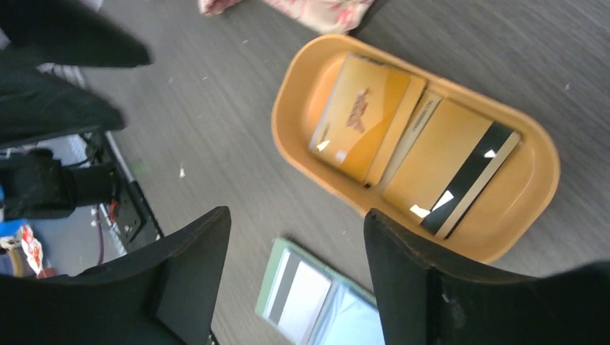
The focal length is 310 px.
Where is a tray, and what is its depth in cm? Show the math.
Pixel: (513, 200)
Endpoints: (278, 92), (544, 208)
Span in the image = √((544 - 278)² + (208 - 92)²) = 290 px
Physical span ≈ 18.9 cm
Depth = focal length × physical span / span in the image = 310 × 18.9 / 290 = 20.2 cm
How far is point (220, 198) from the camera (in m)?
0.37
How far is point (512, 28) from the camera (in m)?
0.19
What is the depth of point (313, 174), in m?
0.24
